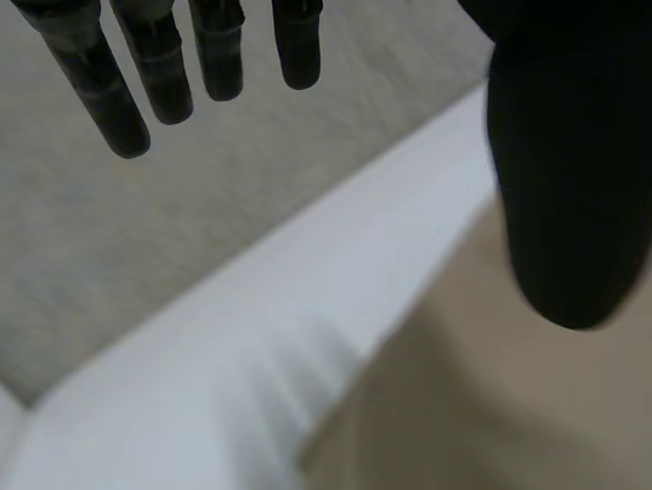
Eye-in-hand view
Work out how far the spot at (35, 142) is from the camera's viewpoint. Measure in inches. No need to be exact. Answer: It's roughly 19 in from the lens.
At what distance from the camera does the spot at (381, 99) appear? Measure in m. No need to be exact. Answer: About 0.63 m.
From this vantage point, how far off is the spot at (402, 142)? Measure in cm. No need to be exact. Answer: Looks like 65 cm.
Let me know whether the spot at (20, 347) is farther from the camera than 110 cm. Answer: nope
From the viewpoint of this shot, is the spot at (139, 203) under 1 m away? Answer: yep
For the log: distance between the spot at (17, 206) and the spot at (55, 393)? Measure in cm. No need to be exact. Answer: approx 22 cm
